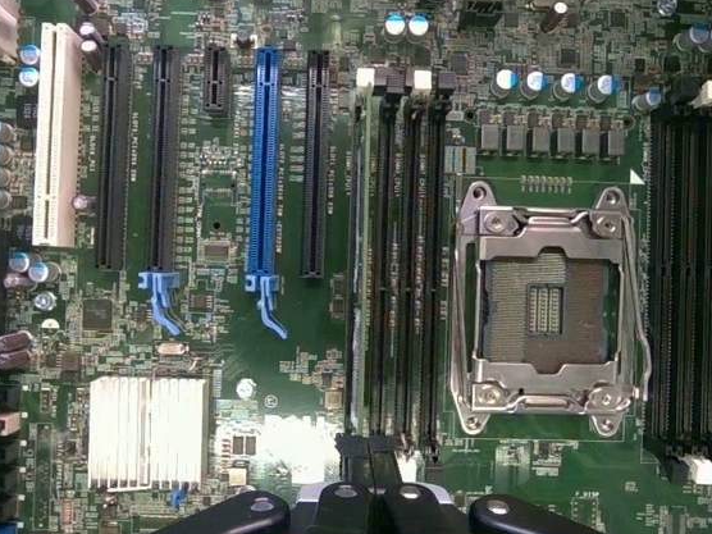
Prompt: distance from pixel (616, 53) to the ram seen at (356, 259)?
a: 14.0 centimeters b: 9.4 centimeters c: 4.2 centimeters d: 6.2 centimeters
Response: a

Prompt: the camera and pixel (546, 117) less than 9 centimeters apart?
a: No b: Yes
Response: a

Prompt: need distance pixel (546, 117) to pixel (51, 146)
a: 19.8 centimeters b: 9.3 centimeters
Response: a

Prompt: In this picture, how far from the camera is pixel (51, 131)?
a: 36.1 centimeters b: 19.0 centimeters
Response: b

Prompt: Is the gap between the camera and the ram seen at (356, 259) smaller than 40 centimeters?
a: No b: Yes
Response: b

